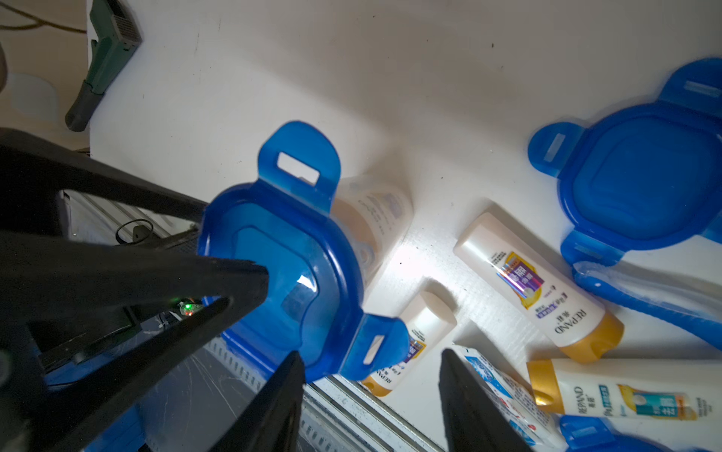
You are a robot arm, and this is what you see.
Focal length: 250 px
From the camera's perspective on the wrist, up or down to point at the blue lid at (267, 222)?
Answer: Up
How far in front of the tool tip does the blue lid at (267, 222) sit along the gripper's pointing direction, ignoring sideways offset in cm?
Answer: Roughly 3.0 cm
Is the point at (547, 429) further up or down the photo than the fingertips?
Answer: Down
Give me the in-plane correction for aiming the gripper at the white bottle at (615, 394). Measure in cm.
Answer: 17.0 cm to the right, 9.0 cm down
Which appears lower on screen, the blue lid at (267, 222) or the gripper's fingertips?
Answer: The gripper's fingertips
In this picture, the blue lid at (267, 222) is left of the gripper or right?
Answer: Left
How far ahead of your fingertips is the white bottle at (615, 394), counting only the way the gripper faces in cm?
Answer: Roughly 4.4 cm
